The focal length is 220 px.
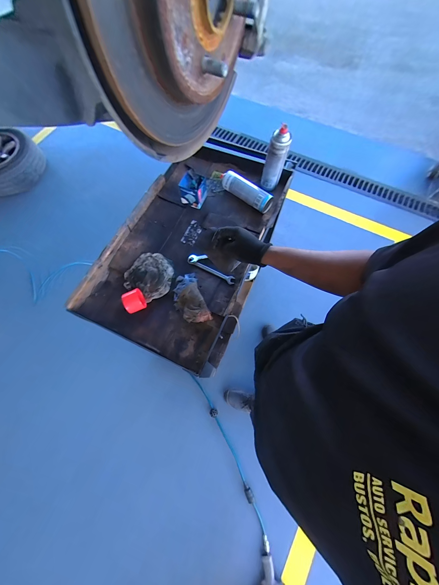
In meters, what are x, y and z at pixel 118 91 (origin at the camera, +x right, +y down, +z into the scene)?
(-0.086, -0.172, 0.193)

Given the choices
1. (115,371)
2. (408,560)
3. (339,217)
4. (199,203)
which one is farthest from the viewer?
(339,217)

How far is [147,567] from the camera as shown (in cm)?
111.8

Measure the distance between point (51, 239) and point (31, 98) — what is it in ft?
6.248

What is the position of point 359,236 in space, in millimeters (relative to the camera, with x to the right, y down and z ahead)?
(1054, -418, 1706)

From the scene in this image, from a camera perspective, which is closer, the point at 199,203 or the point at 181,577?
the point at 199,203

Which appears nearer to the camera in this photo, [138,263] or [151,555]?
[138,263]

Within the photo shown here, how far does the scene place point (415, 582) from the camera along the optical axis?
0.137 meters

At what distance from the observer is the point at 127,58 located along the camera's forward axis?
0.616 ft

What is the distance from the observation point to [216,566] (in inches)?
43.57

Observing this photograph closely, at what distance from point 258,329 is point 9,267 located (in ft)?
5.800

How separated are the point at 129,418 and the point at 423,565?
1604mm

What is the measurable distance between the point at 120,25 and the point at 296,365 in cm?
42.5

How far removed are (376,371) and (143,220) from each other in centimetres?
81.6

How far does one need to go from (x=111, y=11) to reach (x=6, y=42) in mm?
135

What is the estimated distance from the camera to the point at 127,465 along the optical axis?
4.268 feet

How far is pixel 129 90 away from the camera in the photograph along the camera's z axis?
0.666 ft

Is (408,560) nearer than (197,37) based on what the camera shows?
Yes

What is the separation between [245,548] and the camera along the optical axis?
1.142 m

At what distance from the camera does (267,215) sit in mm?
824

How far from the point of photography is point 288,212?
1.784m

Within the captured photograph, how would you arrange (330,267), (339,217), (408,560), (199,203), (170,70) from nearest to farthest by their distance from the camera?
(408,560)
(170,70)
(330,267)
(199,203)
(339,217)

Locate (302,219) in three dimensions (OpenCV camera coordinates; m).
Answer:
(0.659, -0.574, 1.789)
